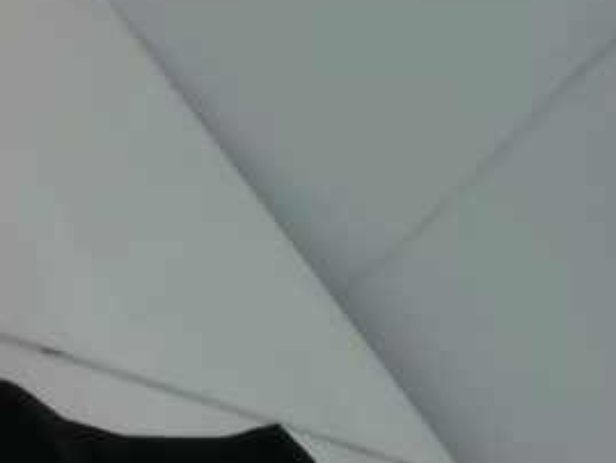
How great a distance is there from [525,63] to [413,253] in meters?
0.166

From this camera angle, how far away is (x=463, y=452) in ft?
3.299

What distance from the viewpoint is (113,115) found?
0.934 m

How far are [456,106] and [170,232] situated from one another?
31.8cm

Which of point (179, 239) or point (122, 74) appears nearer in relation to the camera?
point (179, 239)

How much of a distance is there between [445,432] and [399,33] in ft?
1.033

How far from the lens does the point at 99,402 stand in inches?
22.32

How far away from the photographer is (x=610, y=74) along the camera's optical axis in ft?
3.354

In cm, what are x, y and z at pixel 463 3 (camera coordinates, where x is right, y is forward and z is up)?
(12.0, 108.1, 17.7)

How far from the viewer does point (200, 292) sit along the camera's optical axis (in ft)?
2.614

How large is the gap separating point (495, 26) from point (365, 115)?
122 millimetres

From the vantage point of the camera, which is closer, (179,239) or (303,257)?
(179,239)

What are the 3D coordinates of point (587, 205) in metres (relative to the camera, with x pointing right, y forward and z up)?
(0.202, 1.009, 0.019)

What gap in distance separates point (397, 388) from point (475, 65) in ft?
0.835

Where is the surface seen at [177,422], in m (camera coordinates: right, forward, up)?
(-0.058, 0.619, -0.085)

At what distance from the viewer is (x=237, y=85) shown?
1.148m

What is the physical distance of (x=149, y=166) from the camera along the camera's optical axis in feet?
2.987

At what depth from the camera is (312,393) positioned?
2.716 ft

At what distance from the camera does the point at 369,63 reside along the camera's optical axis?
3.622 ft
